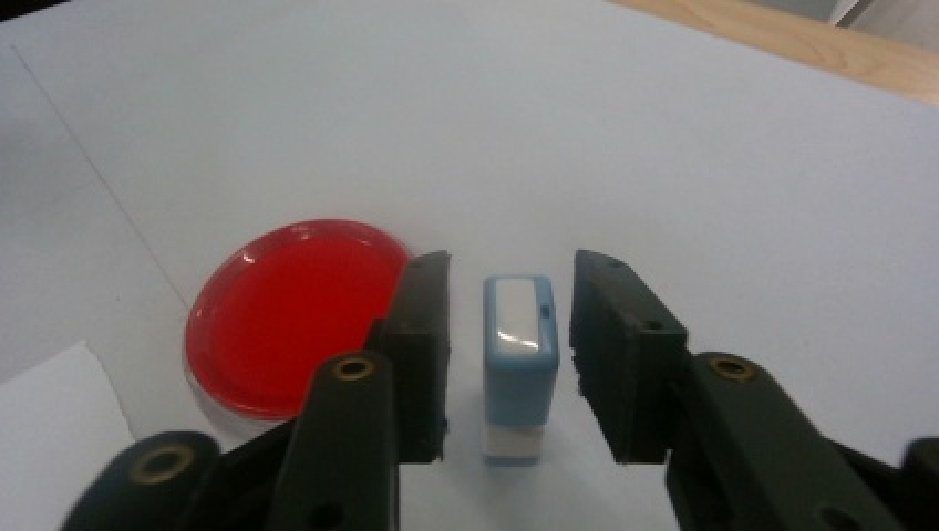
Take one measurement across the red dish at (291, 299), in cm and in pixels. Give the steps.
Actual size ≈ 7.4 cm
Opposite edges: (207, 393), (369, 226)
Size in the image = √((369 − 207)² + (393 − 226)²) = 233 px
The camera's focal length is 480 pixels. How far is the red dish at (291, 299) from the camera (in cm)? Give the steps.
Depth = focal length × actual size / size in the image = 480 × 7.4 / 233 = 15.2 cm
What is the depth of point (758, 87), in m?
0.242
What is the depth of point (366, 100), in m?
0.257
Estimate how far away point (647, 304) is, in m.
0.080
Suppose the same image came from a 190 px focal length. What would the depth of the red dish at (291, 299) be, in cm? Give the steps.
Depth = focal length × actual size / size in the image = 190 × 7.4 / 233 = 6.0 cm
